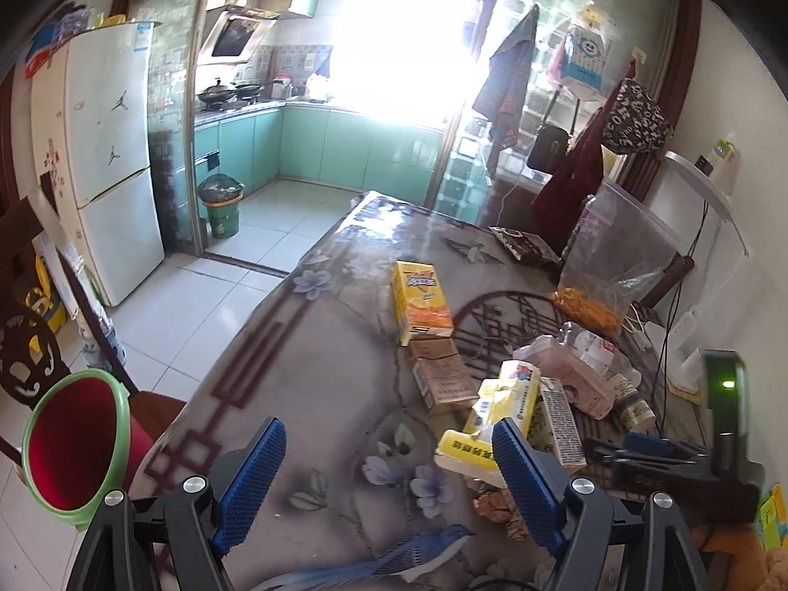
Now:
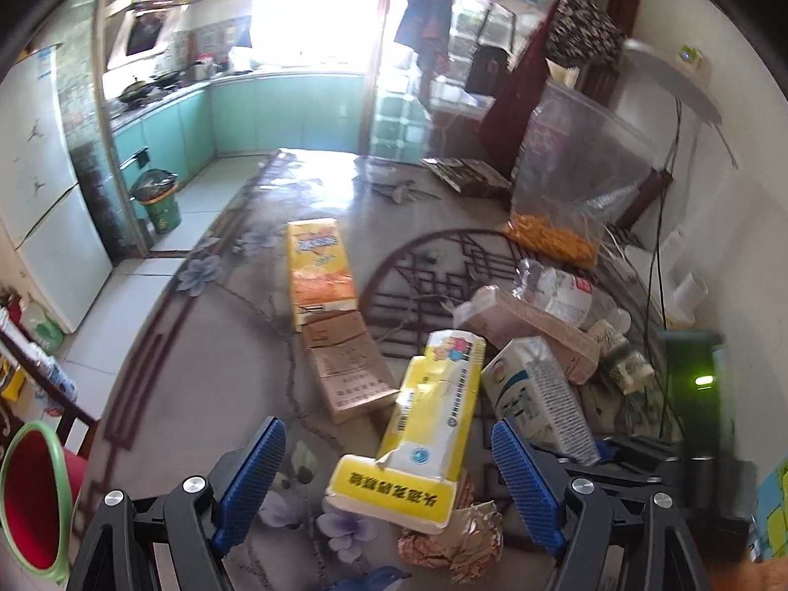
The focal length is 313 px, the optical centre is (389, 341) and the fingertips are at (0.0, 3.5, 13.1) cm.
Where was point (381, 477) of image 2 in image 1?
[474, 445]
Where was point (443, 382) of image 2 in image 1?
[514, 392]
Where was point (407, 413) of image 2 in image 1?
[482, 414]
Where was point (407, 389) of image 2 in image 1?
[483, 398]
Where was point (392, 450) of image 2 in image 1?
[480, 429]
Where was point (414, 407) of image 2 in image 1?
[494, 406]
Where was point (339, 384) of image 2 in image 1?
[439, 386]
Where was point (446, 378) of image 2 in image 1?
[516, 390]
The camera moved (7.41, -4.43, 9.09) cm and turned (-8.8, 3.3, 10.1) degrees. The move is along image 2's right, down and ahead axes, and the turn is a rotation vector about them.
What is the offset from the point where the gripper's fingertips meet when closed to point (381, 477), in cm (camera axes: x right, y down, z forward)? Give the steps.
Match in image 1: (474, 445)
Lens distortion: small
Corrected for the turn = (474, 445) rotated by (8.8, -3.3, -10.1) degrees = (464, 379)
Disparity in y = 379 - 477 = -98 px
Pixels from centre = 379 - 341 = 38 px
Depth = (focal length × move down - pixels from centre × move ahead) / disparity = (313 × (-4.43) - 38 × 9.09) / (-98) = (-1386.59 - 345.42) / (-98) = -1732.01 / (-98) = 17.7 cm
Right of the camera ≈ -0.5 cm
Down from the camera ≈ 8.3 cm
Offset = (right, down, depth) - fingertips = (-0.5, 8.3, 17.7) - (0.0, 3.5, 13.1) = (-0.5, 4.8, 4.6) cm
Between the fingers? no
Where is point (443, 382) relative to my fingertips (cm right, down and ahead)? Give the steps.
Match in image 1: (514, 392)
Lens distortion: small
Corrected for the turn = (514, 392) rotated by (8.8, -3.3, -10.1) degrees = (495, 323)
Disparity in y = 323 - 382 = -59 px
Pixels from centre = 323 - 341 = -18 px
Depth = (focal length × move down - pixels from centre × move ahead) / disparity = (313 × (-4.43) - (-18) × 9.09) / (-59) = (-1386.59 - (-163.62)) / (-59) = -1222.97 / (-59) = 20.7 cm
Right of the camera = (x - centre x) × depth / focal length = (443 - 389) × 20.7 / 313 = 3.6 cm
Down from the camera = (y - centre y) × depth / focal length = (382 - 341) × 20.7 / 313 = 2.7 cm
Offset = (right, down, depth) - fingertips = (3.6, 2.7, 20.7) - (0.0, 3.5, 13.1) = (3.6, -0.8, 7.6) cm
Between the fingers? no
